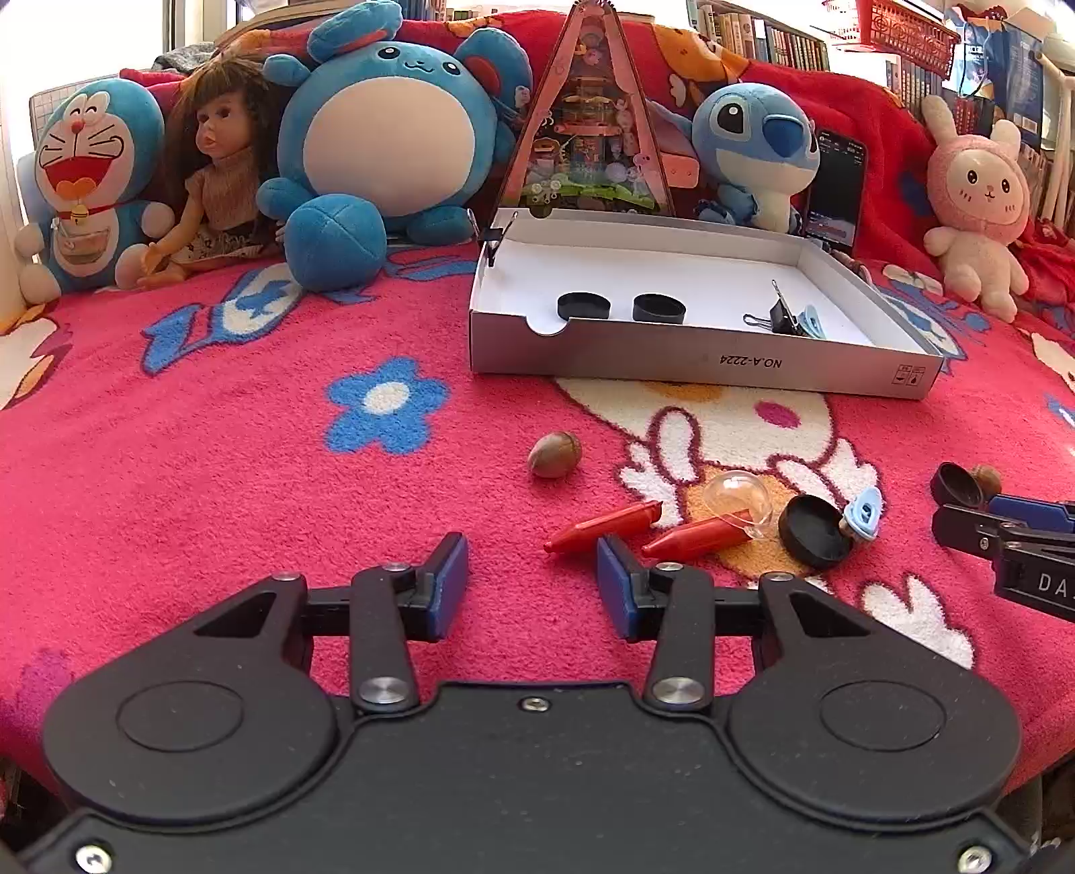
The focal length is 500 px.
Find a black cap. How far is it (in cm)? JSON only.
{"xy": [815, 532], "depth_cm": 17.6}
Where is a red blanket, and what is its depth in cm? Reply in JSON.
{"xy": [202, 485], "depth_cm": 18.6}
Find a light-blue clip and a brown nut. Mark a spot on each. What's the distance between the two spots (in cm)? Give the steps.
Light-blue clip: at (865, 511), depth ≈ 18.1 cm
Brown nut: at (555, 454), depth ≈ 19.8 cm
Difference across the image ≈ 13.8 cm
Depth difference = 19.8 - 18.1 = 1.7 cm
Straight-line distance = √(difference across the image² + depth difference²) = √(13.8² + 1.7²) = 13.9 cm
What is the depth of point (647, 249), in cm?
43.6
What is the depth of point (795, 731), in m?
0.05
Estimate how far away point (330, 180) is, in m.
0.36
